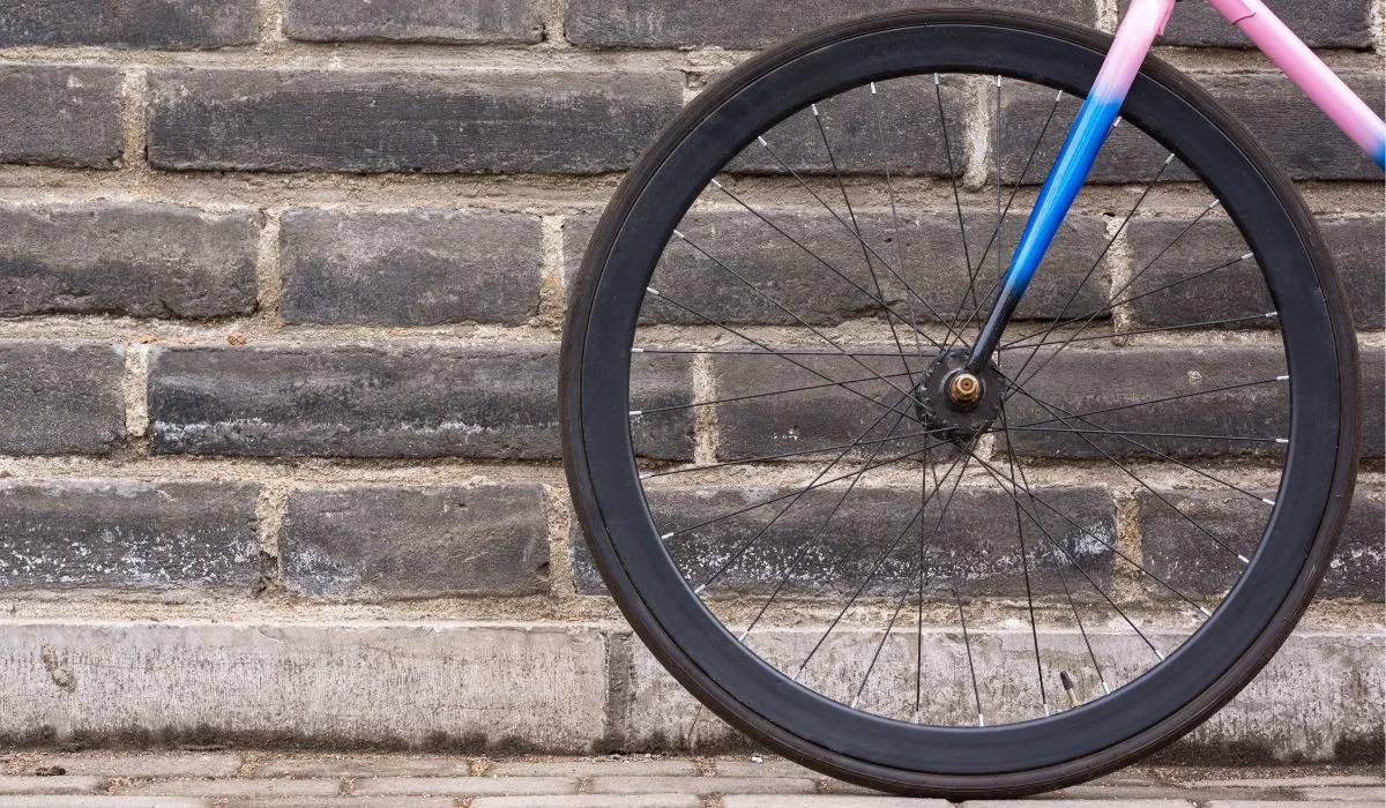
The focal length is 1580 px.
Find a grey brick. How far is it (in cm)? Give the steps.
Pixel: (387, 404)
Opposite edges: (150, 399), (691, 416)
Size in pixels = sqrt((691 - 150)**2 + (416 - 399)**2) = 541 px
True size ~ 51.8 cm
Distance = focal length * true size / size in pixels = 1580 * 51.8 / 541 = 151.3 cm
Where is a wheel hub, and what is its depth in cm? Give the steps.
Pixel: (958, 396)
Opposite edges: (915, 411), (1003, 382)
Size in pixels = sqrt((1003 - 915)**2 + (411 - 382)**2) = 93 px
True size ~ 7.2 cm
Distance = focal length * true size / size in pixels = 1580 * 7.2 / 93 = 122.3 cm
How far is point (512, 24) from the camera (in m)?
1.506
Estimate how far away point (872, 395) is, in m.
1.523
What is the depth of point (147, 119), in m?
1.495
